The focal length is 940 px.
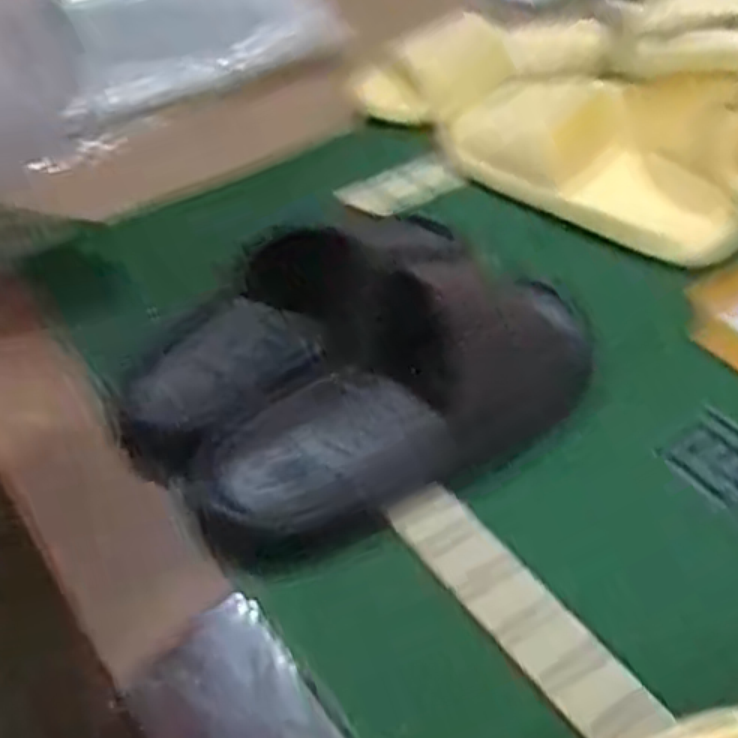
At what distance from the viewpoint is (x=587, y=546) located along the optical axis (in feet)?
1.76

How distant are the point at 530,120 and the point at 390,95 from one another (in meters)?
0.15

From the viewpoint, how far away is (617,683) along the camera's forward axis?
44.6 cm

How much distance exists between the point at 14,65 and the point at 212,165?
10.35 inches

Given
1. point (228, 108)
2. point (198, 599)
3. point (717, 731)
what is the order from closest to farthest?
point (717, 731)
point (198, 599)
point (228, 108)

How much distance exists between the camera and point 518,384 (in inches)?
22.14

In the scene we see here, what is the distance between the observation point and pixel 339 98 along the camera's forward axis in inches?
36.13

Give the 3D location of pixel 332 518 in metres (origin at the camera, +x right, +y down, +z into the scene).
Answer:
(-0.020, 0.082, 0.520)

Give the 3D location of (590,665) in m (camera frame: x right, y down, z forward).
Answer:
(0.105, 0.141, 0.451)

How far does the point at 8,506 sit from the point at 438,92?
19.59 inches

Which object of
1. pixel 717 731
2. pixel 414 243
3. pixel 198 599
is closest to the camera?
pixel 717 731

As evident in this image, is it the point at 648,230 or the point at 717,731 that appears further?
the point at 648,230

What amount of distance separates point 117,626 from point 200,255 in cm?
34.2

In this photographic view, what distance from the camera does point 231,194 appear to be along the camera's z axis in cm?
77.5

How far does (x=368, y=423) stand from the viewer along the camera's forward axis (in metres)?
0.54

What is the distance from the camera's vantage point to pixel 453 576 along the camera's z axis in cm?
49.4

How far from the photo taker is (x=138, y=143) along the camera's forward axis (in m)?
0.92

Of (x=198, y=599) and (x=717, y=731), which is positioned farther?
(x=198, y=599)

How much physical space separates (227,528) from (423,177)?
39.3 cm

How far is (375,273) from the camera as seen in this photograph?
1.995 ft

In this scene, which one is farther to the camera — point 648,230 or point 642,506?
point 648,230

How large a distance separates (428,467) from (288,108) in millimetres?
502

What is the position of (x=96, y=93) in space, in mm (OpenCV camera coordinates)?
(-240, -242, 829)
